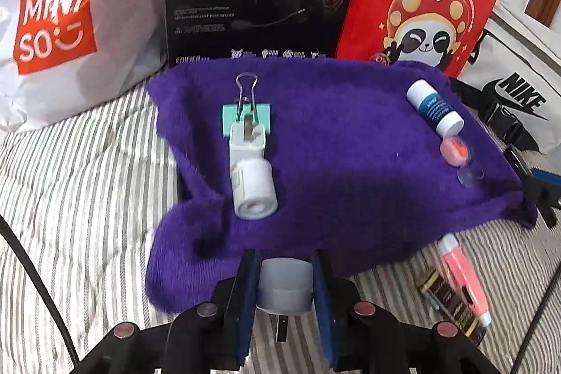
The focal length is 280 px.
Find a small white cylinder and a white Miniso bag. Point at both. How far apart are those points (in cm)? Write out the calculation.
Small white cylinder: pixel (252, 178), depth: about 17.8 cm
White Miniso bag: pixel (92, 52), depth: about 17.6 cm
Gap across the image: about 18.5 cm
Depth gap = 17.8 - 17.6 = 0.2 cm
Straight-line distance = sqrt(gap across the image^2 + depth gap^2) = sqrt(18.5^2 + 0.2^2) = 18.5 cm
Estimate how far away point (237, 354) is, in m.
0.062
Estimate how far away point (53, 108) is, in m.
0.200
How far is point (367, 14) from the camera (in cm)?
26.6
